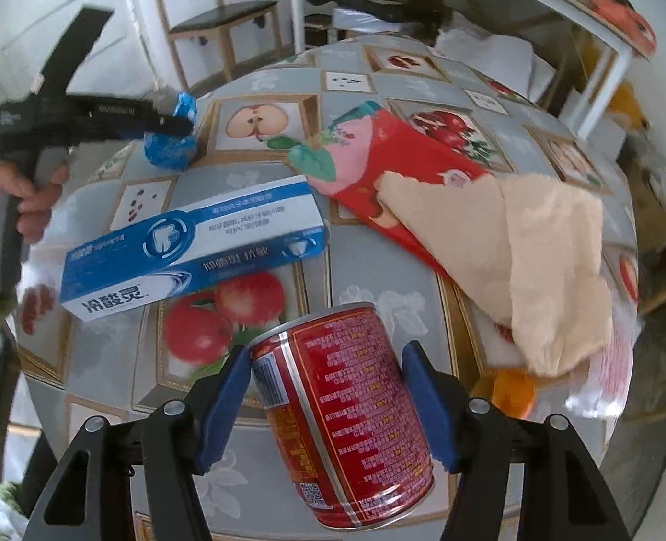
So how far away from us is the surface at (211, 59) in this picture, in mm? Approx. 1160 mm.
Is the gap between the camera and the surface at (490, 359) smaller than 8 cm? Nope.
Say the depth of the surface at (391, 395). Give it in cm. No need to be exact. Approx. 10 cm.
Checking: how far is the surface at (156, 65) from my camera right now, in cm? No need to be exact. Approx. 110 cm.
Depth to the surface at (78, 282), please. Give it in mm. Approx. 149 mm.
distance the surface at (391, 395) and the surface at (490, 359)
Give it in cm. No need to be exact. Approx. 11 cm.
